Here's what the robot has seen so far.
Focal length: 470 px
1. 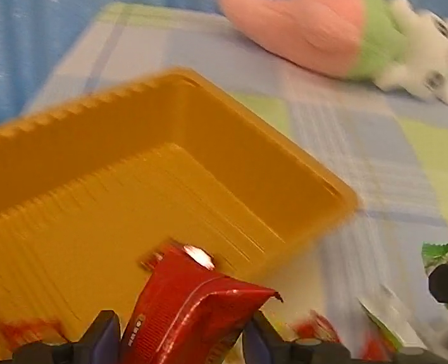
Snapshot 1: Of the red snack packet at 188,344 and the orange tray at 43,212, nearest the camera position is the red snack packet.
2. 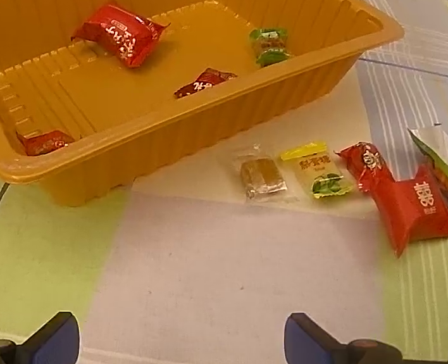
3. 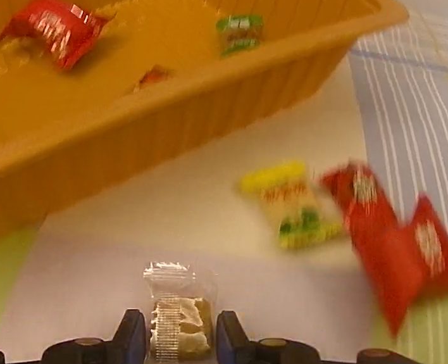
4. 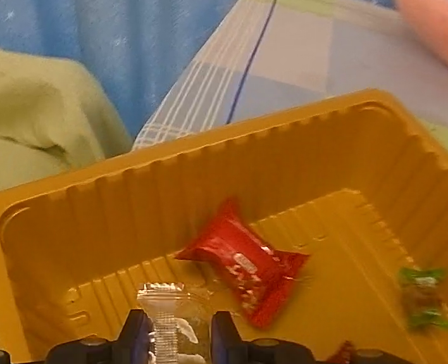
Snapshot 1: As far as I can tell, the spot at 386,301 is 32.4 centimetres from the camera.
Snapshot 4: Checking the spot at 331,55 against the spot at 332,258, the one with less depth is the spot at 332,258.
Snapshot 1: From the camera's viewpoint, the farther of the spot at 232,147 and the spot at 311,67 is the spot at 311,67.
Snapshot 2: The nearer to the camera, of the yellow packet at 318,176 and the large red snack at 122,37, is the yellow packet.
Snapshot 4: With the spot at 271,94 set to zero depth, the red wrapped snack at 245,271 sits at -15.7 centimetres.
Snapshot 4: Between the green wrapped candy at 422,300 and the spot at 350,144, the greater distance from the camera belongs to the spot at 350,144.
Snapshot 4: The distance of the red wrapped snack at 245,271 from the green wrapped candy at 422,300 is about 11.2 centimetres.
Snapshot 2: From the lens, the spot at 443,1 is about 49.5 centimetres away.
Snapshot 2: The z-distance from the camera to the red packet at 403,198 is 24.1 centimetres.
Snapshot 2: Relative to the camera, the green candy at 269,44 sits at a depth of 35.0 centimetres.
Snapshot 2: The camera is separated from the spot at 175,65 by 34.7 centimetres.
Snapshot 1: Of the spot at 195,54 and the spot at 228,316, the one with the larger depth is the spot at 195,54.
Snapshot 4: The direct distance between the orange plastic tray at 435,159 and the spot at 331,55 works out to 22.9 centimetres.
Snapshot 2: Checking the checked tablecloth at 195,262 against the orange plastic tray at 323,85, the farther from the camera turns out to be the orange plastic tray.
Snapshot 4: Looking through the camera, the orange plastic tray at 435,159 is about 27.4 centimetres away.
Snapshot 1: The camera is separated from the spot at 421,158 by 50.7 centimetres.
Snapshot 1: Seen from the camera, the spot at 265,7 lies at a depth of 59.5 centimetres.
